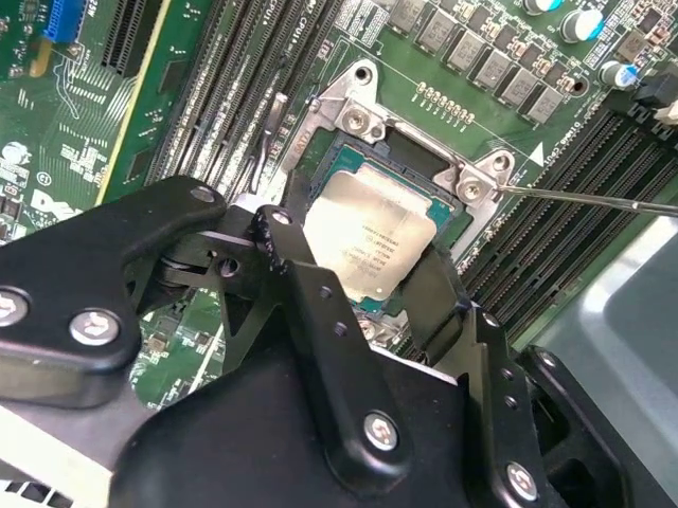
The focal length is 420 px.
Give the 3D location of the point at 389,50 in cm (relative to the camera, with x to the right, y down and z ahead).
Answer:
(1.6, -6.4, 13.1)

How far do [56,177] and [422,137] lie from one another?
0.133m

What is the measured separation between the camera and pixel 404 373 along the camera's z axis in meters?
0.086

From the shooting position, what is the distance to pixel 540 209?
153 millimetres

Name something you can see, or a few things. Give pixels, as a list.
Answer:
- thin lever (592,198)

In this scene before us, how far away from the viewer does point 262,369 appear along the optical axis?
2.78 inches

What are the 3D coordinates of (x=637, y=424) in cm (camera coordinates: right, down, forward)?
(9.4, 5.4, 13.0)

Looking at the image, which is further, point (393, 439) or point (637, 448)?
point (637, 448)

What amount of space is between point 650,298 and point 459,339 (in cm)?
8.7

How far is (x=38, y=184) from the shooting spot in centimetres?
15.4

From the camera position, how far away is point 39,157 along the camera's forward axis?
149 millimetres

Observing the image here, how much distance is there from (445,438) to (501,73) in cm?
10.8

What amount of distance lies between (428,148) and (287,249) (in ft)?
0.226

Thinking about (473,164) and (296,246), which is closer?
(296,246)

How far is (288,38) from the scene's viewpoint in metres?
0.129

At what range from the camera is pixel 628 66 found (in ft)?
0.413

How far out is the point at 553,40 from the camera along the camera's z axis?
0.129m

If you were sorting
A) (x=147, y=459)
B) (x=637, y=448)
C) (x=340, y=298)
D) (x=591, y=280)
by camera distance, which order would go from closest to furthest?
(x=147, y=459), (x=340, y=298), (x=637, y=448), (x=591, y=280)
